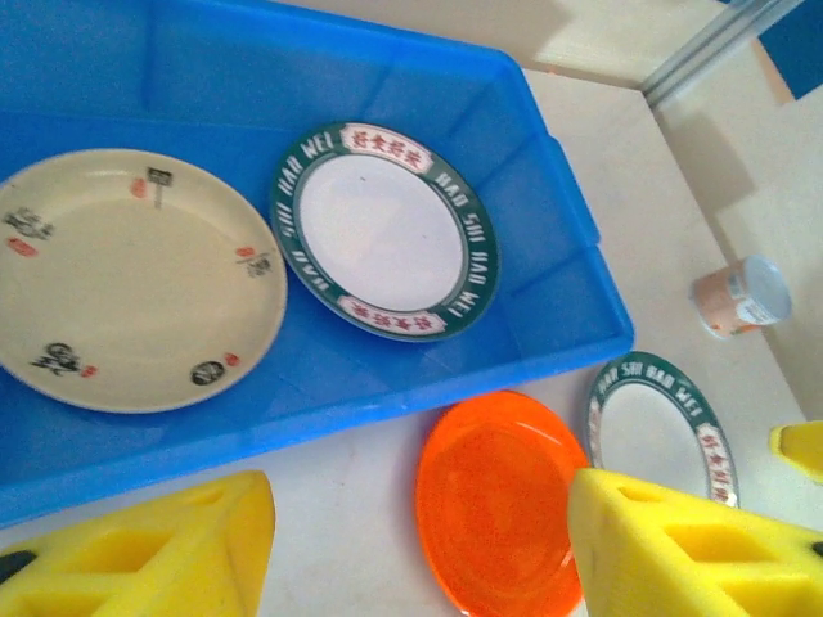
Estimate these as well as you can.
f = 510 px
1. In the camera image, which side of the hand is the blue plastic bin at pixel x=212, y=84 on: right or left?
Left.
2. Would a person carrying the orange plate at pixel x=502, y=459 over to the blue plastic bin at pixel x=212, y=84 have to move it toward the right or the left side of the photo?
Left.
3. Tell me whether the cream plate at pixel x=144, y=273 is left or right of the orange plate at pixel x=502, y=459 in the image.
Left.
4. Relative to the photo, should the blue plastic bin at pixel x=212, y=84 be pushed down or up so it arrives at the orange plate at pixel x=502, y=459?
Down.
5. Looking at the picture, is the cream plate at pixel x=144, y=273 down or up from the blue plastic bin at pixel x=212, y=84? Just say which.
Down.
